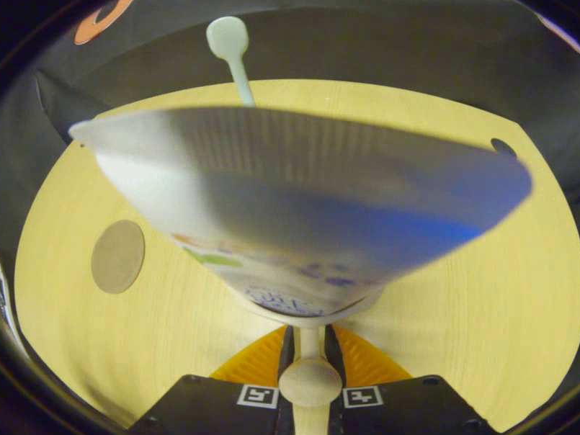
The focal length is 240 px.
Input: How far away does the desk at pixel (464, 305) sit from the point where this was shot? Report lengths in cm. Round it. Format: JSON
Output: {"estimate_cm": 14}
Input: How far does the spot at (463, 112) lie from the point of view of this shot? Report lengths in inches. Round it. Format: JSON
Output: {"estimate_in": 11}
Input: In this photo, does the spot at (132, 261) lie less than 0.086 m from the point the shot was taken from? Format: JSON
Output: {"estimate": false}
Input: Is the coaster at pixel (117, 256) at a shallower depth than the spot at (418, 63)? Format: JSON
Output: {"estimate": true}
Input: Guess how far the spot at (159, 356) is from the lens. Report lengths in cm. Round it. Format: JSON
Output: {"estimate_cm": 14}
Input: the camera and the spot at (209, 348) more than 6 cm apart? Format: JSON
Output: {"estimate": true}
